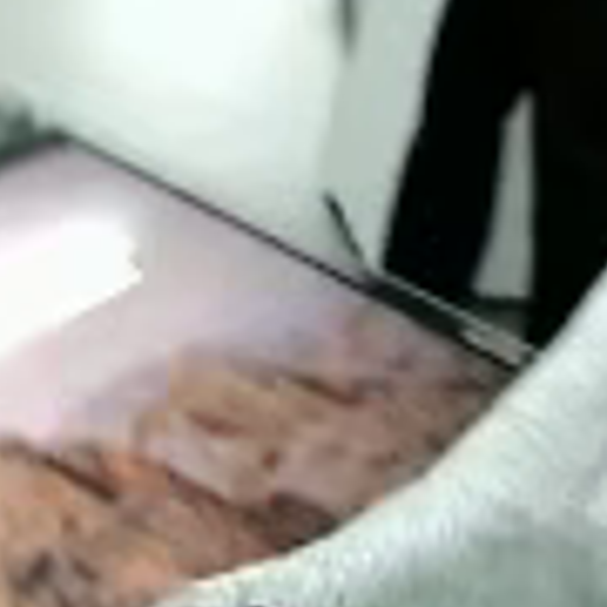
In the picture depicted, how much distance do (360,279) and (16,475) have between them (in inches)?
17.62

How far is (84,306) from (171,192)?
8.58 inches

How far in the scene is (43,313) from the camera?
1.288 metres

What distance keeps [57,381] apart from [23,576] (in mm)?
231

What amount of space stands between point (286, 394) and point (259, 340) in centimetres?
7.8

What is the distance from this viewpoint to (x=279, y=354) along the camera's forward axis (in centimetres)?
132.4

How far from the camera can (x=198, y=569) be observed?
3.462ft

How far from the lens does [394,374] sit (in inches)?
52.36

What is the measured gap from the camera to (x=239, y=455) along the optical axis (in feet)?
3.881

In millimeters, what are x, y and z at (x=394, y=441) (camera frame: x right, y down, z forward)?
(70, 106, 1240)

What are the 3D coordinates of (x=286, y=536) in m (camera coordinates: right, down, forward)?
(-0.011, 0.160, 1.108)

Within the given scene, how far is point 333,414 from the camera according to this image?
1.258m

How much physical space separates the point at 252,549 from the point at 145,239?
42.3 cm

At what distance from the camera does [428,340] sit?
1392 millimetres

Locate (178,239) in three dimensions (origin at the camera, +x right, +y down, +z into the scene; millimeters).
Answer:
(-111, -57, 1444)

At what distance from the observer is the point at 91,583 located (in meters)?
1.023

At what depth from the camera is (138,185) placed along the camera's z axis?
1497 mm
